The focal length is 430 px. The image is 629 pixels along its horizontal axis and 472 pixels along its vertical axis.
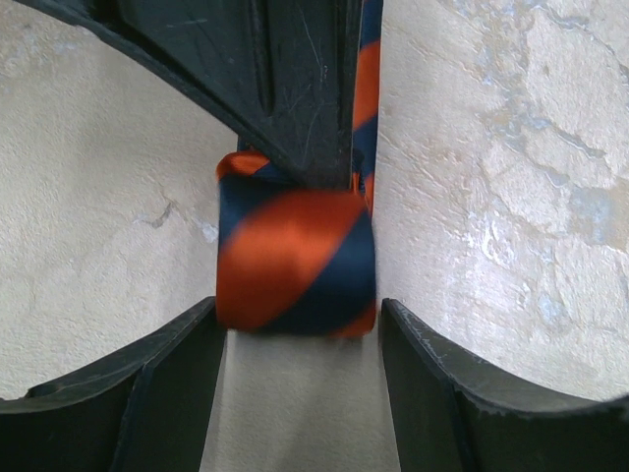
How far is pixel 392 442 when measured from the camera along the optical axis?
14.5cm

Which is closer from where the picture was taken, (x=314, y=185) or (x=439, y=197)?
(x=314, y=185)

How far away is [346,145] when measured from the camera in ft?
0.416

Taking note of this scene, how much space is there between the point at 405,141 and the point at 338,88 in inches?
2.54

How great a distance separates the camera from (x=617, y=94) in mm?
181

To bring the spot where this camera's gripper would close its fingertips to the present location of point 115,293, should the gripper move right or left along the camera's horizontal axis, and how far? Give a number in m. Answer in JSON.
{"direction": "left", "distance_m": 0.068}

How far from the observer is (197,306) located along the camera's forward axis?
13.3cm

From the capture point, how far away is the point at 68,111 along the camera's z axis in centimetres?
17.2

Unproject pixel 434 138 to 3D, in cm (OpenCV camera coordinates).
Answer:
(5.0, -4.0, 17.3)

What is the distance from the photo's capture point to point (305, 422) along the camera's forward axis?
0.146m

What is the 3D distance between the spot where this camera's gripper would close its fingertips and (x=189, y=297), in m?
0.042

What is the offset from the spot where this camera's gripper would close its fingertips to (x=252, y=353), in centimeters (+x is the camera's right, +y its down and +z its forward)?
(-1.8, 1.7, 0.3)

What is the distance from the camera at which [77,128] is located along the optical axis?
0.170 metres

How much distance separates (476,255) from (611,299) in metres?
0.055

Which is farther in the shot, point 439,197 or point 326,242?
point 439,197

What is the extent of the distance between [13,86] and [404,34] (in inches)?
6.49

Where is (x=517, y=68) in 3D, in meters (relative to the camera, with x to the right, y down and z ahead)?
(0.089, -0.073, 0.182)

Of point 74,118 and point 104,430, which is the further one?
point 74,118

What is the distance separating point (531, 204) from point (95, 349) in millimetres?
173

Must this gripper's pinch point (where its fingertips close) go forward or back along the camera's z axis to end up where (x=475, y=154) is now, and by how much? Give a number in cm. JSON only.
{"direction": "forward", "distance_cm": 2.4}

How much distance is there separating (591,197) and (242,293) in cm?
14.4

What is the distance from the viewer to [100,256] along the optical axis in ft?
0.519

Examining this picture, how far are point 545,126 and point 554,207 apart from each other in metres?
0.036

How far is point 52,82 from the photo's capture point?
0.175 metres

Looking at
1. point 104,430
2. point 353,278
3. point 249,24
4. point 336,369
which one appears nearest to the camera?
point 104,430

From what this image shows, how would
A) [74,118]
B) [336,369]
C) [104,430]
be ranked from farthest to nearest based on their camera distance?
[74,118], [336,369], [104,430]

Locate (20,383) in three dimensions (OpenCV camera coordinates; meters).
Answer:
(-0.102, 0.051, 0.147)
